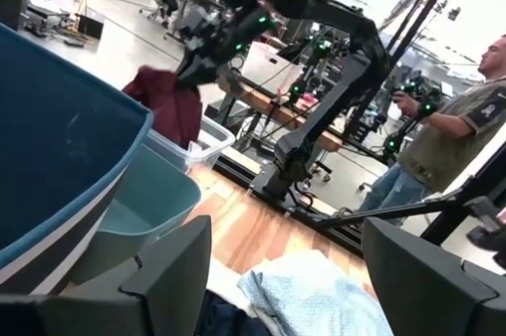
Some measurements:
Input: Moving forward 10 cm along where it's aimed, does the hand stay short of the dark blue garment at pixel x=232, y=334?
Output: yes
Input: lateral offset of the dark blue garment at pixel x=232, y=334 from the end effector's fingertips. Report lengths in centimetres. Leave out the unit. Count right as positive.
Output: -4.2
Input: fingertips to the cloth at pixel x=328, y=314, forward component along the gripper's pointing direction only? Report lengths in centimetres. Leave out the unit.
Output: 30.0
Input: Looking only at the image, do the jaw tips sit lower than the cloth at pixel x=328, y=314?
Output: no
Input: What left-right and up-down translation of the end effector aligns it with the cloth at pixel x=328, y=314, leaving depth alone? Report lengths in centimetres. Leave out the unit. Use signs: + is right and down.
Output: [+10.0, +31.3]
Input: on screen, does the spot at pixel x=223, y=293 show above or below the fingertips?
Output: below
